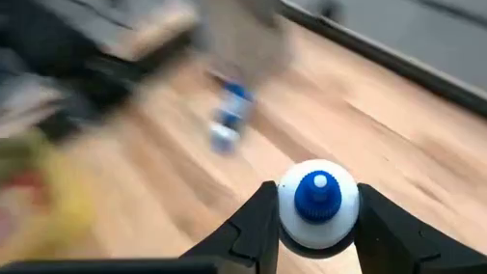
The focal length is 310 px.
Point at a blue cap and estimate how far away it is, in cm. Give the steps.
Pixel: (317, 193)
Endpoints: (317, 171), (317, 223)
Apparent span = 223 - 171 = 52 px
Physical span ~ 1.5 cm
Distance = focal length * physical span / apparent span = 310 * 1.5 / 52 = 8.9 cm
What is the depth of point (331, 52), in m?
0.564
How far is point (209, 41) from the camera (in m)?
0.498
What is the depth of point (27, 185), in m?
0.471
